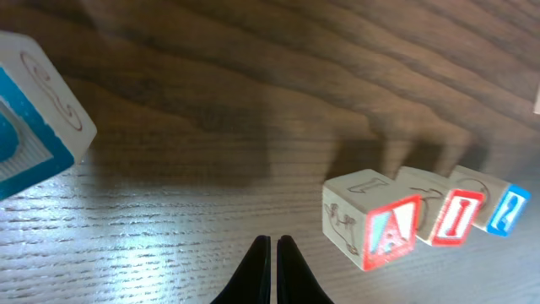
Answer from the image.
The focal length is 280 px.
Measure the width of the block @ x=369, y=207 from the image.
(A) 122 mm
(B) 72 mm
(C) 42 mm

(C)

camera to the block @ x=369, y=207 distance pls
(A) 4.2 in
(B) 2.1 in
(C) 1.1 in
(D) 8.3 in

(A)

